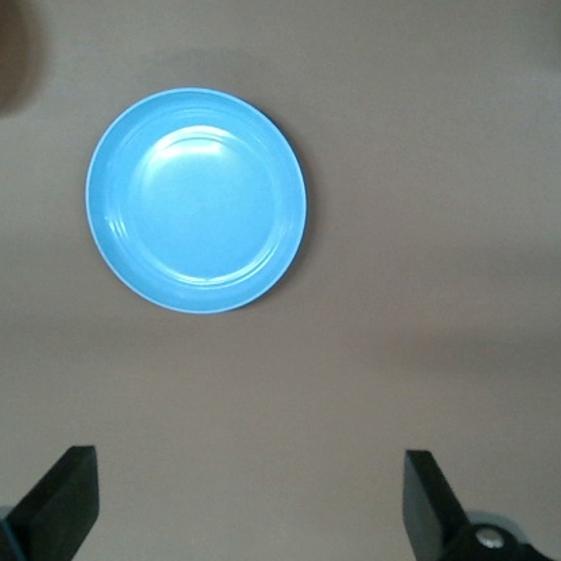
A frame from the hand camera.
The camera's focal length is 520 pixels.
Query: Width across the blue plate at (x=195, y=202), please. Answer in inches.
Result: 7.9
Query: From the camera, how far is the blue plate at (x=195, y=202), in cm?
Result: 47.7
